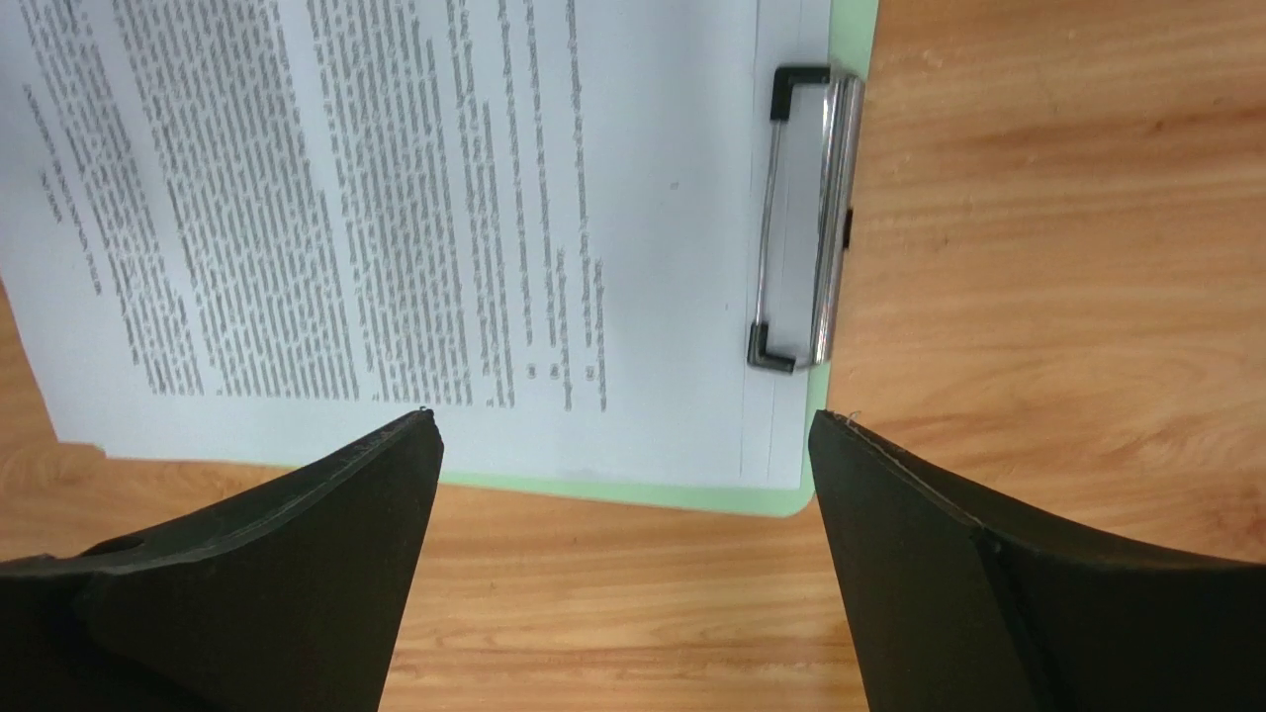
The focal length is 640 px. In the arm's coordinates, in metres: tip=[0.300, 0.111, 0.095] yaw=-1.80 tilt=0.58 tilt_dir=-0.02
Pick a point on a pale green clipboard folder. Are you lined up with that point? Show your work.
Pale green clipboard folder: at (775, 502)
Where the gripper would land: (656, 333)
Gap right in the image ≈ 0.045 m
Gap up in the image ≈ -0.065 m
Image right, in the arm's axes = (cos(yaw), sin(yaw)) = (cos(-1.80), sin(-1.80)) = (-0.227, -0.974)
Image up, in the arm's axes = (-sin(yaw), cos(yaw)) = (0.974, -0.227)
Move = gap right × image right + gap up × image up = 0.045 × (-0.227, -0.974) + (-0.065) × (0.974, -0.227) = (-0.074, -0.029) m
Target = tip + move = (0.300, 0.111) + (-0.074, -0.029) = (0.226, 0.082) m
Length of the move = √((-0.074)² + (-0.029)²) = 0.079 m
Lined up (within 0.02 m)? 0.079 ≥ 0.02, so no
